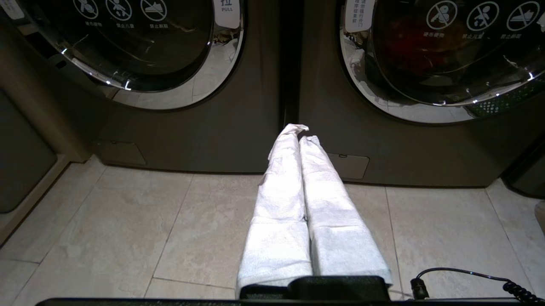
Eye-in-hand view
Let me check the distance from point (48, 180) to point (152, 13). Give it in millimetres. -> About 767 millimetres.
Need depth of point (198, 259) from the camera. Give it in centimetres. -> I'd estimate 82.0 centimetres.
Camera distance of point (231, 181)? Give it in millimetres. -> Maybe 1004 millimetres.
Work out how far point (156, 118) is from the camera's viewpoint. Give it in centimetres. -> Close to 83.4 centimetres.
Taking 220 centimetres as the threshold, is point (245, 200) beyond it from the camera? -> nope
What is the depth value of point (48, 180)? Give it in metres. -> The depth is 0.988 metres.
